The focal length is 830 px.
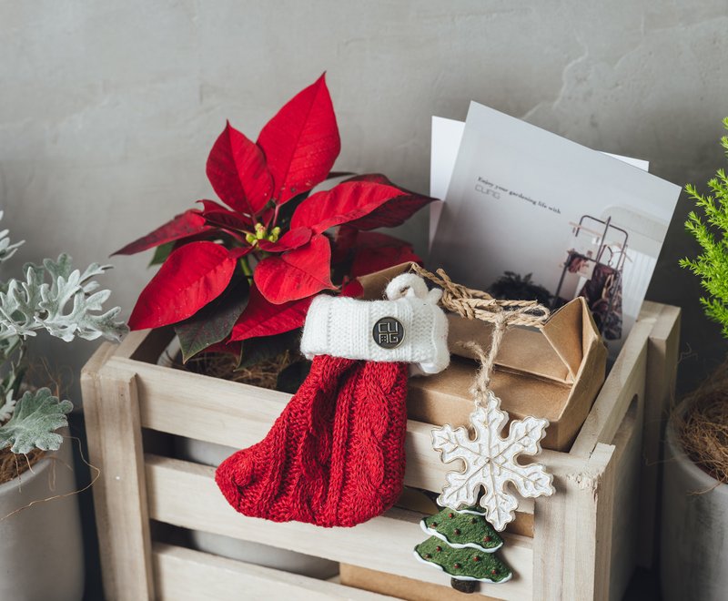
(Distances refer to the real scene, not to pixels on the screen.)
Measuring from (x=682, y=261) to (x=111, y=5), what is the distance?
2.25 feet

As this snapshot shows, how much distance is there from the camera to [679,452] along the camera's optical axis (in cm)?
83

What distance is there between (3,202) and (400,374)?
2.11 feet

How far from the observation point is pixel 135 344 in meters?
0.85

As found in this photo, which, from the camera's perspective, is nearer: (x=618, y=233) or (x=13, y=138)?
(x=618, y=233)

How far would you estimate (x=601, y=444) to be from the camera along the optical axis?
681mm

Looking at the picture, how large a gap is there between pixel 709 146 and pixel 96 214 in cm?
74

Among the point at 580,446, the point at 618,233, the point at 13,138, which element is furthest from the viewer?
the point at 13,138

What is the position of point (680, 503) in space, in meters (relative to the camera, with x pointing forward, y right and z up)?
(0.84, 0.32, -0.20)

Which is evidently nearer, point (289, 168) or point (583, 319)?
point (583, 319)

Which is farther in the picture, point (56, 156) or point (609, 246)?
point (56, 156)

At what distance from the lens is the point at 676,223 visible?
3.06 feet

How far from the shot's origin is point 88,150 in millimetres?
1043

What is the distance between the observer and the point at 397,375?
2.29 feet

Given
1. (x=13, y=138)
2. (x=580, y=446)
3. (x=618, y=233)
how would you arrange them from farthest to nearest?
(x=13, y=138) → (x=618, y=233) → (x=580, y=446)

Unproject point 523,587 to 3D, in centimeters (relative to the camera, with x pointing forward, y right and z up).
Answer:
(73, 14, -25)

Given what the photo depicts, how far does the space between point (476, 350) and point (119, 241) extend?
575 mm

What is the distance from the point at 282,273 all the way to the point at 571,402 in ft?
0.92

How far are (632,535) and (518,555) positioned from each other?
11.3 inches

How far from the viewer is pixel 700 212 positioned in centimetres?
91

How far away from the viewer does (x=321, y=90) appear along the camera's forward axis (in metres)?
0.82

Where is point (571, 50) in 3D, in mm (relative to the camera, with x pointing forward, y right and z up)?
(889, 221, 266)

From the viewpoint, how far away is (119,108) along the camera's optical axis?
3.33 ft
